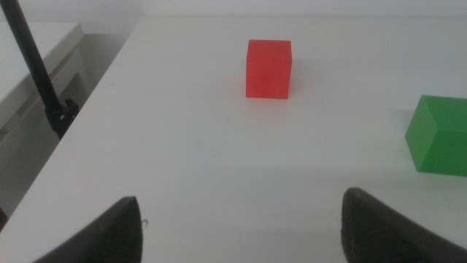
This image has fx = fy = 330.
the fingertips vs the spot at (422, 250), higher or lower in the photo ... higher
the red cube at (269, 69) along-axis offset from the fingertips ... 27.0 centimetres
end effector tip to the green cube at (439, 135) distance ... 23.0 centimetres
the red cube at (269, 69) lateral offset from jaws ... 3.7 centimetres right
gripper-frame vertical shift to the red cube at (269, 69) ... 0.4 centimetres up
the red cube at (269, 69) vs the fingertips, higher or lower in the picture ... higher
